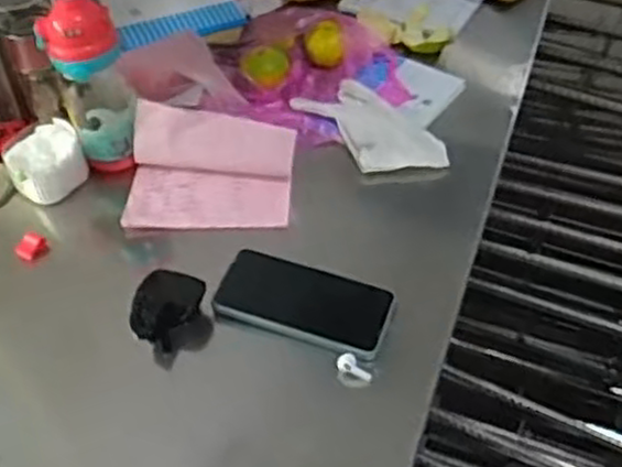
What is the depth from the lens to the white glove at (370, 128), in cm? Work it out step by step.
Opposite edges: (291, 101), (449, 164)
Actual size across the view: about 19.4 cm
Apparent size = sqrt((449 - 291)^2 + (164 - 101)^2) = 170 px
Focal length: about 820 px
Distance from the camera = focal length * actual size / apparent size = 820 * 19.4 / 170 = 93.6 cm
